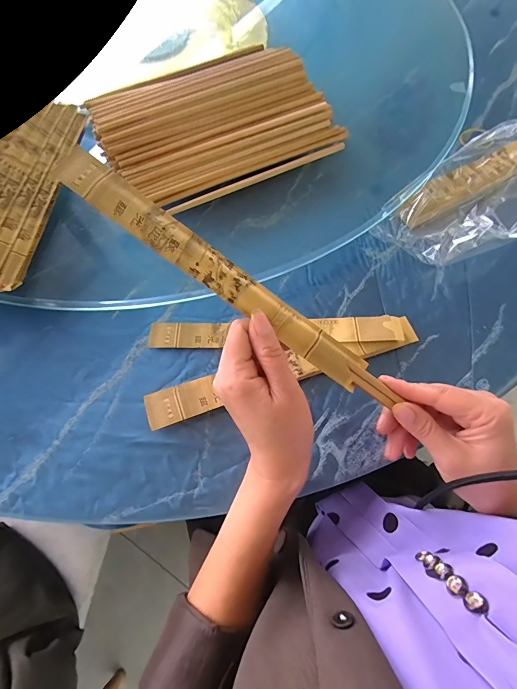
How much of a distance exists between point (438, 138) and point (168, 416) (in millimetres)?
475

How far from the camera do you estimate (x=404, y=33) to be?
558 mm

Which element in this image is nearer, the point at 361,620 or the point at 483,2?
the point at 361,620

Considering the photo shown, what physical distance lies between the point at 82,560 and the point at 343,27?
0.955m

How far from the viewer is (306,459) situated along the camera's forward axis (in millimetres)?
266

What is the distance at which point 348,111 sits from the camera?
1.771ft

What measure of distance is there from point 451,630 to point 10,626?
0.546 meters

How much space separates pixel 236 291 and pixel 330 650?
0.214 m

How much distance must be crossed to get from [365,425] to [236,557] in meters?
0.166

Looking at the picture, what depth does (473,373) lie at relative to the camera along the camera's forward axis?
14.36 inches

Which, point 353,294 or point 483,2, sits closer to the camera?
point 353,294

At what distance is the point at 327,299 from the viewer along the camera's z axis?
1.319ft

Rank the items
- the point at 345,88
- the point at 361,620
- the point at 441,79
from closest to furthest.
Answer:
the point at 361,620 < the point at 441,79 < the point at 345,88

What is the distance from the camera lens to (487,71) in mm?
537

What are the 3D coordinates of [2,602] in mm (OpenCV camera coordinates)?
(-341, 344, 471)

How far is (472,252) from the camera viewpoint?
0.402 meters

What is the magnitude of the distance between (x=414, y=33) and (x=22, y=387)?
0.744 m

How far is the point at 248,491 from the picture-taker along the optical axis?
27.5 cm

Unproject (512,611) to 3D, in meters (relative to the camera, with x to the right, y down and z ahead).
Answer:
(0.136, 0.143, 0.193)

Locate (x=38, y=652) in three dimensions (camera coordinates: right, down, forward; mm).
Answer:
(-285, 400, 460)

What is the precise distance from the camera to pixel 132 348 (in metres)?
0.382

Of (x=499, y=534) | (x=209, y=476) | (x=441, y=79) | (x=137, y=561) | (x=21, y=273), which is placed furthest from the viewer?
(x=137, y=561)
